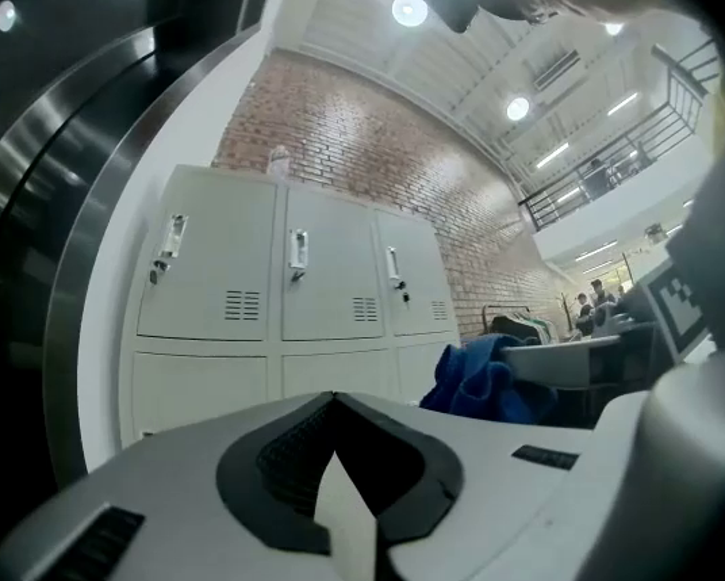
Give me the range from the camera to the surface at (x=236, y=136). ~94 centimetres.
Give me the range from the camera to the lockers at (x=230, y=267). ~38 centimetres.
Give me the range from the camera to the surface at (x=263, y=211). ~45 centimetres.
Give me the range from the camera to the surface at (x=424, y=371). ~55 centimetres.
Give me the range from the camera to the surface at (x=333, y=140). ~135 centimetres.
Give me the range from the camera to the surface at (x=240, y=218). ~42 centimetres.
